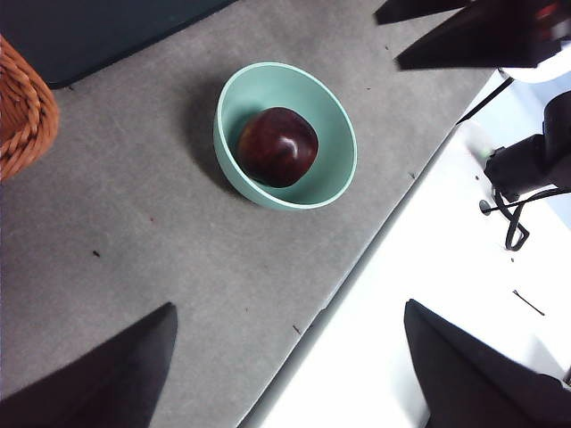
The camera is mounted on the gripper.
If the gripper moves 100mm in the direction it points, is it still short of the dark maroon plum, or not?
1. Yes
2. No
1. Yes
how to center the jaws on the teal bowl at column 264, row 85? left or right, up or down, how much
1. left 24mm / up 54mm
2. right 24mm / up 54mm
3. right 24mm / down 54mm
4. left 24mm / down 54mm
1. left 24mm / up 54mm
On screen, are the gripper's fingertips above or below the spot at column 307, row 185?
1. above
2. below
2. below
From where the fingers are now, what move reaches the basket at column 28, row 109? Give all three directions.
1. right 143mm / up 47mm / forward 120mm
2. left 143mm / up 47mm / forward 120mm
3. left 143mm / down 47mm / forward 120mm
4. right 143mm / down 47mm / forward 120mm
2. left 143mm / up 47mm / forward 120mm
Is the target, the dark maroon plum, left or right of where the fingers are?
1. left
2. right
1. left
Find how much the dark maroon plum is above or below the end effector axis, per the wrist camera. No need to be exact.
Up 14mm
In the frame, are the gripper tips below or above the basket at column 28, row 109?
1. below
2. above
1. below
